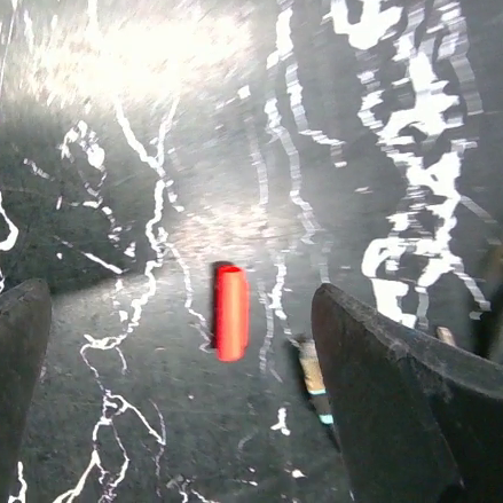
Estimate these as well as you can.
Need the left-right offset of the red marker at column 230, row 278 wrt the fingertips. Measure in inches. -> 0.9 in to the right
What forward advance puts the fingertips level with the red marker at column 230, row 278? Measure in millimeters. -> 43 mm
